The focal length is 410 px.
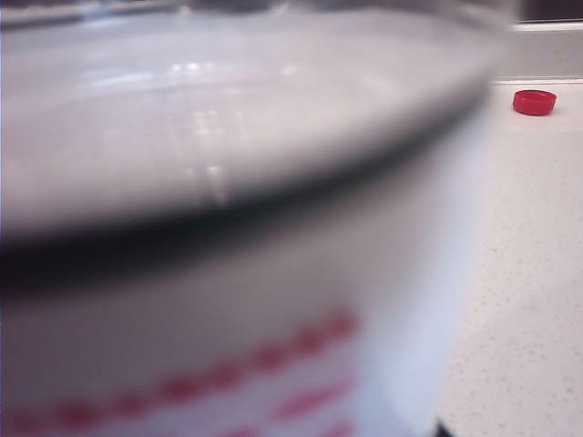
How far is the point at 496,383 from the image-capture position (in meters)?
0.15

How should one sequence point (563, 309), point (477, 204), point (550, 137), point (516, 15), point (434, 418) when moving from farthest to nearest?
point (516, 15) > point (550, 137) > point (477, 204) > point (563, 309) > point (434, 418)

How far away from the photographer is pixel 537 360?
0.512 feet

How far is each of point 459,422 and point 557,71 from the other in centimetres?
40.2

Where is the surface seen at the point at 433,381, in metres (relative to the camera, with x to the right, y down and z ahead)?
(0.052, 0.062, 0.157)

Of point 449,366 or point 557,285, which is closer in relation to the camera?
point 449,366

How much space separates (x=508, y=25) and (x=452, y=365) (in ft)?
1.25

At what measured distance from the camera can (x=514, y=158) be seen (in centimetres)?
29.2

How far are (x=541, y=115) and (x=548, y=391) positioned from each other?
0.28m

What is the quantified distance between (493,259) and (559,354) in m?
0.06

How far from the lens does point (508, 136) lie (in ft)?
1.06

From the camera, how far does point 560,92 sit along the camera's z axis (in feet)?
1.32

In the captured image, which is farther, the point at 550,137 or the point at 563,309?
the point at 550,137

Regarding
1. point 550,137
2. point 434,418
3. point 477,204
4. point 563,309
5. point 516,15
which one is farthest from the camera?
point 516,15

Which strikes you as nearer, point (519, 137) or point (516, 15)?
point (519, 137)

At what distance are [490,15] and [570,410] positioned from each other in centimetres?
39.2

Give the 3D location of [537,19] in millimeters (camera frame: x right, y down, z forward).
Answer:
(239, -196, 410)

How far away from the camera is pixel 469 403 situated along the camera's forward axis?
0.14 m

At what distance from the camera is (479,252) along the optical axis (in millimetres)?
209

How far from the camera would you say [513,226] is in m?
0.23

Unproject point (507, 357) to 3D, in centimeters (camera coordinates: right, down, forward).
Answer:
(8.0, 5.3, 15.8)

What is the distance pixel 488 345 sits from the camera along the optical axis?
163mm

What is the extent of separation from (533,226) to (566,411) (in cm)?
11.2
